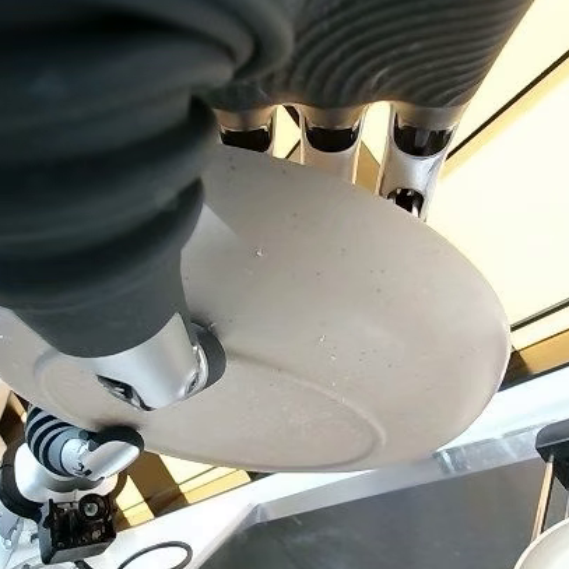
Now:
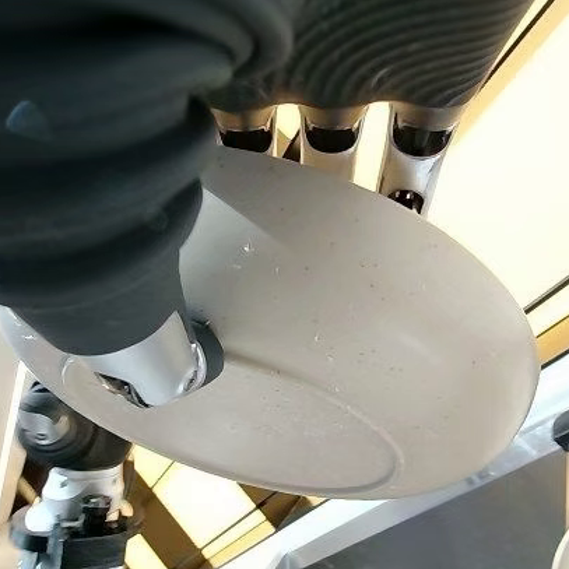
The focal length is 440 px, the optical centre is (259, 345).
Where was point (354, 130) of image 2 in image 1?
on the gripper
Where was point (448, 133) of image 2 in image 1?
on the gripper
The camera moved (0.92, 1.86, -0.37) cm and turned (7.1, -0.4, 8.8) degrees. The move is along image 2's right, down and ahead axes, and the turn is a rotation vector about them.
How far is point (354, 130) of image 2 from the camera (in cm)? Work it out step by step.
In image 1: it moves with the camera, so can't triangulate
Depth by eye ≈ 11.3 cm
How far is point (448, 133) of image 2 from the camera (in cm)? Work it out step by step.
In image 1: it moves with the camera, so can't triangulate
Depth by eye ≈ 10.9 cm
